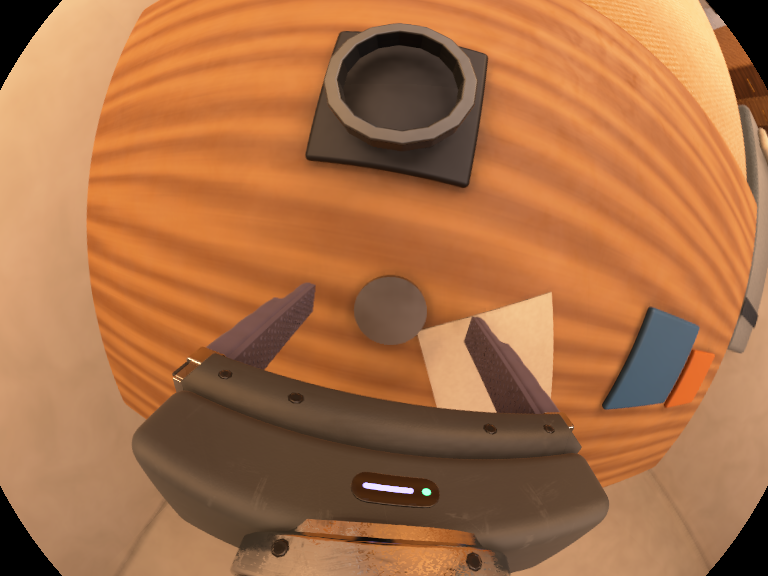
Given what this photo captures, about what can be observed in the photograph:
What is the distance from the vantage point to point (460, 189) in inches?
7.94

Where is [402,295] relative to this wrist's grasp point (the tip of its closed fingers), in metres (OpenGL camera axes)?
(0.009, 0.015, -0.015)

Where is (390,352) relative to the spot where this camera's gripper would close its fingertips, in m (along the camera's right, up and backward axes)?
(0.000, -0.041, -0.040)

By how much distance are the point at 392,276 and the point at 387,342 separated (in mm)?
62

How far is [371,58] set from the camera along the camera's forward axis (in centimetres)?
16.3

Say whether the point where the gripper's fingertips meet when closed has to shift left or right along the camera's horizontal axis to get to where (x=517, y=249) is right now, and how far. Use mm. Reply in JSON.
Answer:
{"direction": "right", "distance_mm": 114}

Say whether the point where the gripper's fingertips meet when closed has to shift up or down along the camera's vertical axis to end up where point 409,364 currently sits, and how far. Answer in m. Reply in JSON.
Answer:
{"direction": "down", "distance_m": 0.055}

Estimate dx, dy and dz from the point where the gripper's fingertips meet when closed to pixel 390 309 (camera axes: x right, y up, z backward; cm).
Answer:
(-0.1, 0.3, -1.9)

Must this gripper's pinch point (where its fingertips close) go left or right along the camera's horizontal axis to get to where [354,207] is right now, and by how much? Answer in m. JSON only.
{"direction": "left", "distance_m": 0.031}

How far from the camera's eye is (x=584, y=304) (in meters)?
0.222

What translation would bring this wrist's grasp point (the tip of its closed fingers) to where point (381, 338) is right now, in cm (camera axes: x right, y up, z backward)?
(-0.9, -2.5, -2.7)

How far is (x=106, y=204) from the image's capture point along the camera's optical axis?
218mm

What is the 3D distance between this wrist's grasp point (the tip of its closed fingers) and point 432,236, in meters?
0.074

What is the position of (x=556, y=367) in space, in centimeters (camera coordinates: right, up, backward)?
(19.8, -9.1, -24.4)

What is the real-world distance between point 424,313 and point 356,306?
6.0cm

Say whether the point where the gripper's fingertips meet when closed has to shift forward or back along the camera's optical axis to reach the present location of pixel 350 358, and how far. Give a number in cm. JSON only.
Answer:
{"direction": "forward", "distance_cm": 4.4}

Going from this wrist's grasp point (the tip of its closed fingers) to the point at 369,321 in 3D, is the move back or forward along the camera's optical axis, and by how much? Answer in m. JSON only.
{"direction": "forward", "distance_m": 0.023}

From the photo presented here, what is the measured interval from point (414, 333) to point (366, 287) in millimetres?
60

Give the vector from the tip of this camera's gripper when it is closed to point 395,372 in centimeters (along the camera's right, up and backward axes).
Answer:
(0.5, -6.4, -4.6)

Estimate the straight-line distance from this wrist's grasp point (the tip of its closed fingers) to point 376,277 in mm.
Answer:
39
